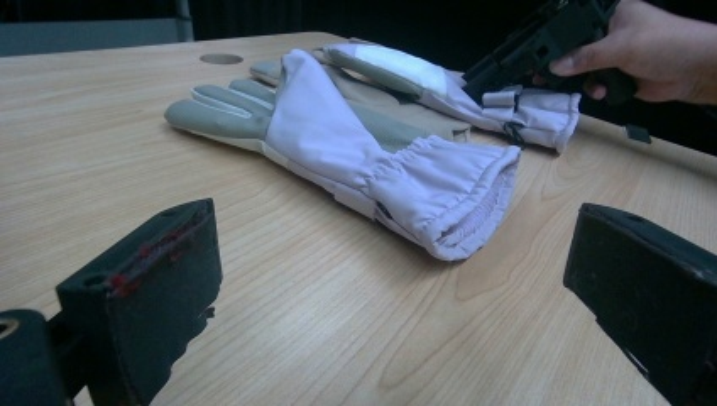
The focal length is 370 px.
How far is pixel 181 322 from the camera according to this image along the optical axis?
0.07 meters

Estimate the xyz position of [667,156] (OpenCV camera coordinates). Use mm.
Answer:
(296, -45, 349)

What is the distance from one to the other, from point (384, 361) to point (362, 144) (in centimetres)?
12.5

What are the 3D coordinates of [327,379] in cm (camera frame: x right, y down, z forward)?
(-1.1, 6.4, 13.3)

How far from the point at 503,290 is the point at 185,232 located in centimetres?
15.6

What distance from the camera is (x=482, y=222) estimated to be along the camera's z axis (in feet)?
0.66

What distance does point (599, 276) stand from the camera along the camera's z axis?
0.08 meters

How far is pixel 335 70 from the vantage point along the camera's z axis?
0.37 m

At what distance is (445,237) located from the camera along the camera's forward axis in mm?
179

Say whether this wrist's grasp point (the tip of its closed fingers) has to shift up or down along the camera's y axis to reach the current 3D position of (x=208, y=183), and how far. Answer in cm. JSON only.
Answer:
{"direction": "up", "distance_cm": 2.0}

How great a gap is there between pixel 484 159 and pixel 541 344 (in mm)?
100

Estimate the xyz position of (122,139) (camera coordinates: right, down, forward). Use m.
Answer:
(-0.166, -0.045, 0.256)

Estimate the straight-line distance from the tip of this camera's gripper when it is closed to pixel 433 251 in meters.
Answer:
0.07

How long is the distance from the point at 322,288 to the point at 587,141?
32.4cm

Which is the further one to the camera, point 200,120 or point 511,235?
point 200,120

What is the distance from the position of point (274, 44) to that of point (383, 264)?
45.3 cm

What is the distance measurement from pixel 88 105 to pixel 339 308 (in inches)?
10.96

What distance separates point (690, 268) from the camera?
0.201ft

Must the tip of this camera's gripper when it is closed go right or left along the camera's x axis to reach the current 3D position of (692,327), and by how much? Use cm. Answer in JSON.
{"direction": "right", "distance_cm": 4.6}

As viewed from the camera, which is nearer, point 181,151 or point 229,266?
point 229,266

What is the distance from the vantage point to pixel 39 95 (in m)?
0.30

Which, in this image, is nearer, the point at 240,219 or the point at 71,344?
the point at 71,344

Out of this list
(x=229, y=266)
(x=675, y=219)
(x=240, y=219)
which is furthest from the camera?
(x=675, y=219)

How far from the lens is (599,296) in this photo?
3.20 inches

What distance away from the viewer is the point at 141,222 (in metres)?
0.19

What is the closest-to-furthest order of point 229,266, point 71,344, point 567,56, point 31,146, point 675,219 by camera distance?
point 71,344 → point 229,266 → point 31,146 → point 675,219 → point 567,56

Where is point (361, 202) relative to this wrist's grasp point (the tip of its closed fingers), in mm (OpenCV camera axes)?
(-8, -8, 90)
